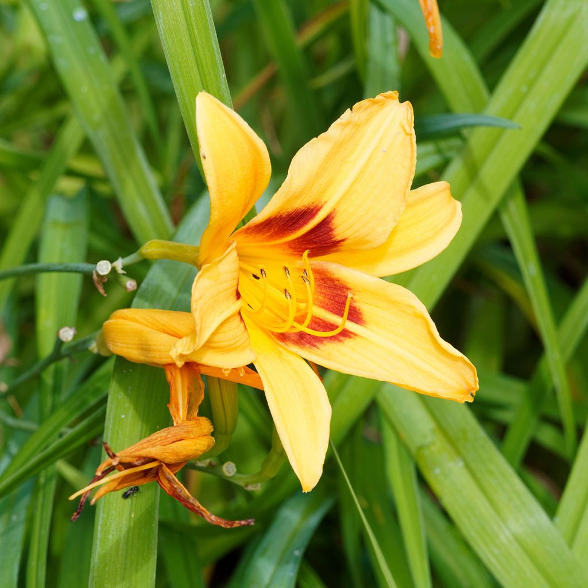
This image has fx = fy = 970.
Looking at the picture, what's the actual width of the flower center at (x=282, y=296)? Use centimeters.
3 cm.
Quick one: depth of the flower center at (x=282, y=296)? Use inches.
10 in.
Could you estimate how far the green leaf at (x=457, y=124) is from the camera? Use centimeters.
31 cm.
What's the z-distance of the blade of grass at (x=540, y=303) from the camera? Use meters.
0.34 m.
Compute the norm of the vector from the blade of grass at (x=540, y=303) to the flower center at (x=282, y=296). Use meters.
0.13 m.
